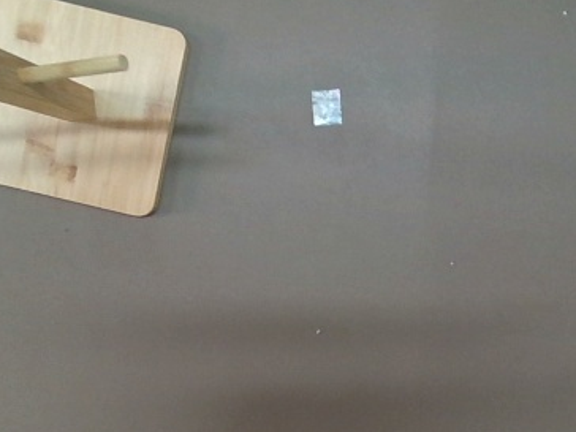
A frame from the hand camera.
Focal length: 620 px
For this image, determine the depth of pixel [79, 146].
About 54.0 centimetres
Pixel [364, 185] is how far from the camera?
About 53.4 centimetres
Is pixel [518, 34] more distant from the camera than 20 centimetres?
Yep
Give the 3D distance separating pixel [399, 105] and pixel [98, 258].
About 29.4 centimetres
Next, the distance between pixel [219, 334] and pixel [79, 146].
About 19.9 centimetres
